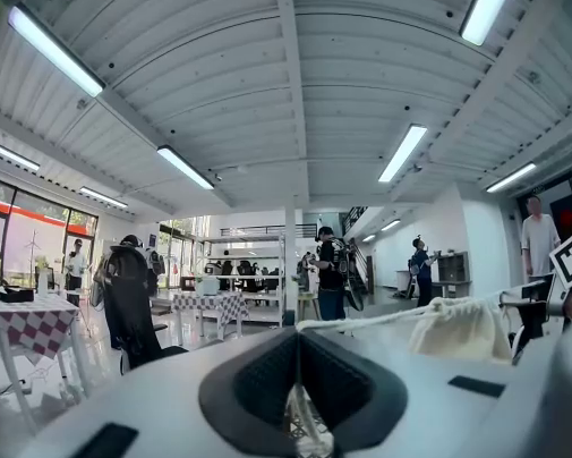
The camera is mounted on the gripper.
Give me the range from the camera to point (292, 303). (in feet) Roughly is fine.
11ft

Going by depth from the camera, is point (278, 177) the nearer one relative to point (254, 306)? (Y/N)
Y

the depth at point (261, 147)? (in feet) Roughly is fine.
8ft

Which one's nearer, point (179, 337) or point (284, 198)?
point (179, 337)

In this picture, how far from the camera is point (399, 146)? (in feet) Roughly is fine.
6ft

